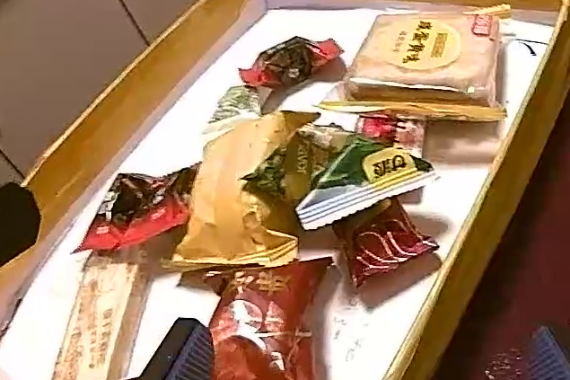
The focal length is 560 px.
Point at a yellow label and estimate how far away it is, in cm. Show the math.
Location: (425, 44)
Edge pixels: (395, 46), (460, 41)
Size in pixels = √((460 - 395)² + (46 - 41)²) = 65 px
Real size ≈ 3.2 cm
Distance = focal length × real size / size in pixels = 560 × 3.2 / 65 = 27.6 cm
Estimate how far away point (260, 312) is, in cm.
17.9
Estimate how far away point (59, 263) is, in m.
0.272
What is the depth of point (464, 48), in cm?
25.4
